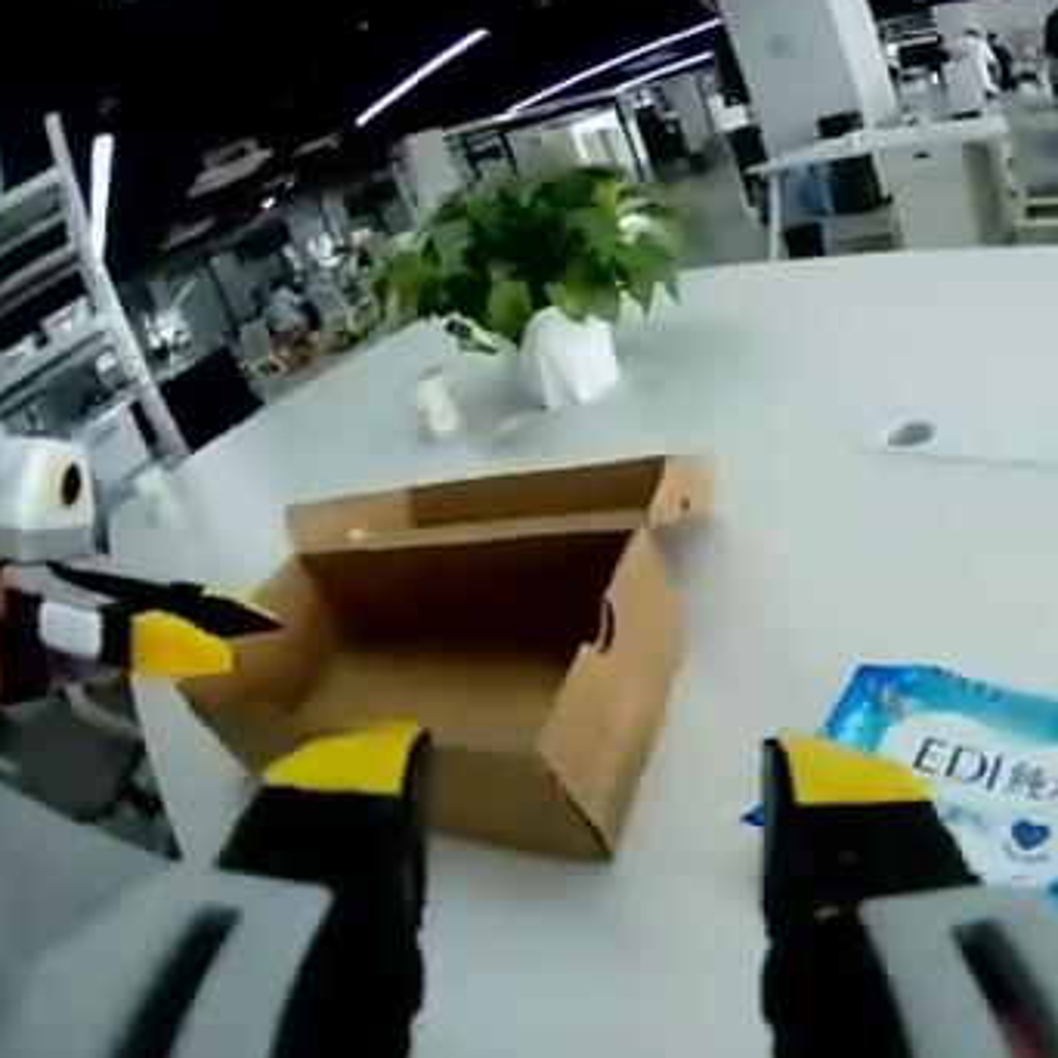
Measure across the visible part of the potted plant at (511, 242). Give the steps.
Real size ≈ 23.5 cm
Opposite edges: (447, 201), (618, 312)
Size in pixels = sqrt((618 - 447)^2 + (312 - 201)^2) = 204 px
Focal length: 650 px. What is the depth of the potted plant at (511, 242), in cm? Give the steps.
Depth = focal length * real size / size in pixels = 650 * 23.5 / 204 = 74.9 cm
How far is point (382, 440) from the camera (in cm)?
96.2
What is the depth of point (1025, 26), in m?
4.140
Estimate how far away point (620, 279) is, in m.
0.746
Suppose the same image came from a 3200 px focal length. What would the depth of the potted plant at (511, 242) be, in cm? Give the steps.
Depth = focal length * real size / size in pixels = 3200 * 23.5 / 204 = 368.6 cm
